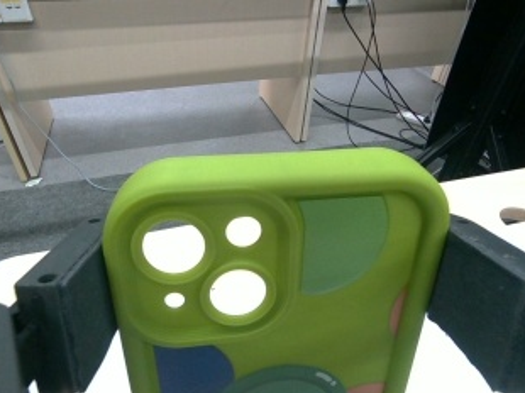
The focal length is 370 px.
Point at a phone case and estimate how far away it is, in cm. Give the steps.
Location: (276, 287)
Opposite edges: (109, 276), (434, 276)
Span in the image = 434 - 109 = 325 px
Real span ≈ 7.1 cm
Distance from the camera = focal length × real span / span in the image = 370 × 7.1 / 325 = 8.1 cm
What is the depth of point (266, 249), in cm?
7.5
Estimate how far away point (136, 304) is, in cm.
7.8
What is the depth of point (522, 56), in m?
1.12
